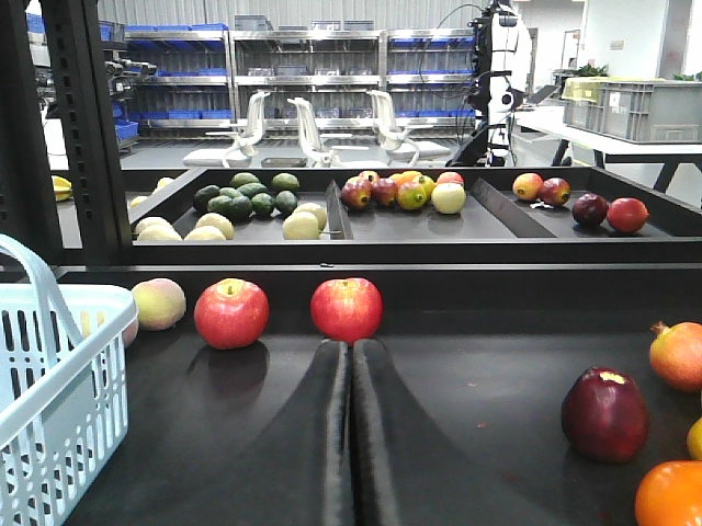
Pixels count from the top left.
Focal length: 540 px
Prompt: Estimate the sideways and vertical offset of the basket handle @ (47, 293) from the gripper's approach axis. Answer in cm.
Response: 21.5 cm left / 10.2 cm down.

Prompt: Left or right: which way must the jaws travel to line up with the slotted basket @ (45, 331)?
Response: Left.

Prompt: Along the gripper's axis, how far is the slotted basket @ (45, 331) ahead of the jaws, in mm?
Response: 261 mm.

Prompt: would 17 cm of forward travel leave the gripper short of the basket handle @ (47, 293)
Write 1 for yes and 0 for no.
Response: 1

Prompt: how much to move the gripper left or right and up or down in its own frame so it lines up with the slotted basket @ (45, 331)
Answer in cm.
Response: 22.5 cm left / 13.5 cm down.

